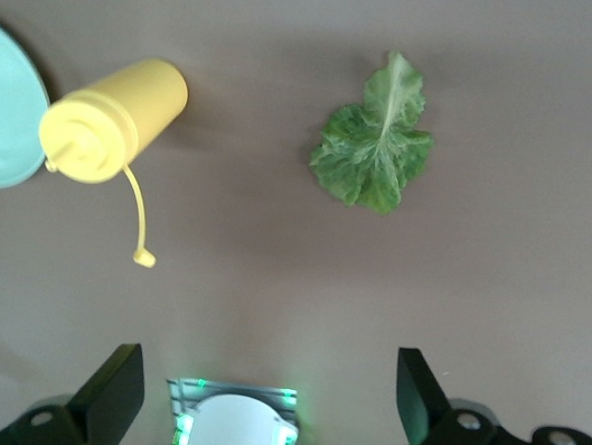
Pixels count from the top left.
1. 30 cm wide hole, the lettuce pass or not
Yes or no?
Yes.
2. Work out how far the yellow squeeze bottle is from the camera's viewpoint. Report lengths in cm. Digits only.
30.2
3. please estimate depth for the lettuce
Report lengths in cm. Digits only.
45.0
